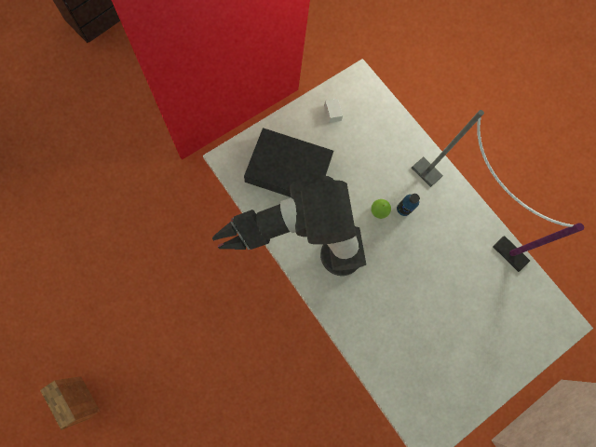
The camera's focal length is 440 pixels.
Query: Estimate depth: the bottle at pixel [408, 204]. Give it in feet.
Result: 4.7 ft
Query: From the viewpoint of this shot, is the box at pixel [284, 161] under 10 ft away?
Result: yes
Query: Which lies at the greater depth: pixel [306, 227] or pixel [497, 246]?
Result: pixel [497, 246]
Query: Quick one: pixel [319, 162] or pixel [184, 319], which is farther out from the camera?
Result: pixel [184, 319]
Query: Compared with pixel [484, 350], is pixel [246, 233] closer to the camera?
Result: yes
